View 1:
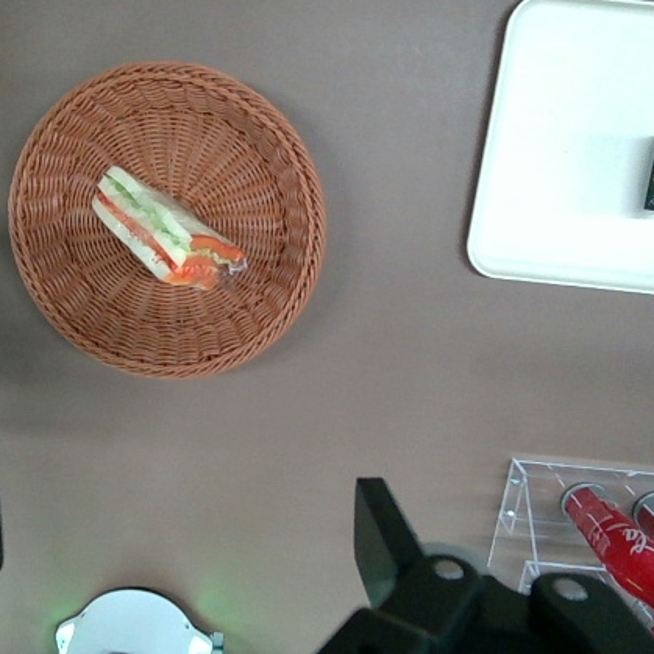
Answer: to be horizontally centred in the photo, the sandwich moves right.
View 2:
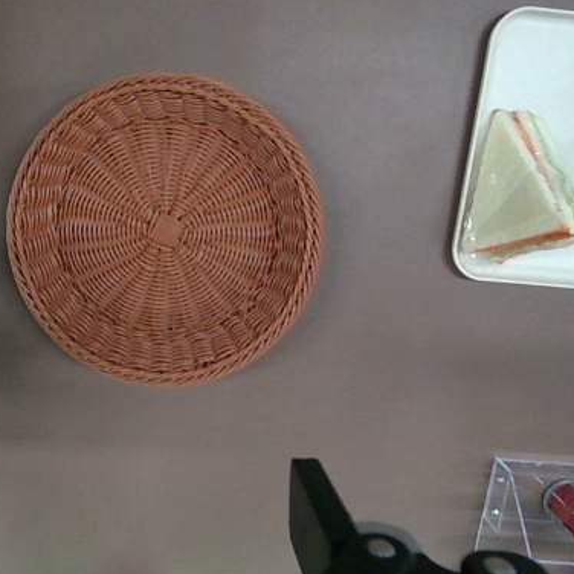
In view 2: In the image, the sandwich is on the right.
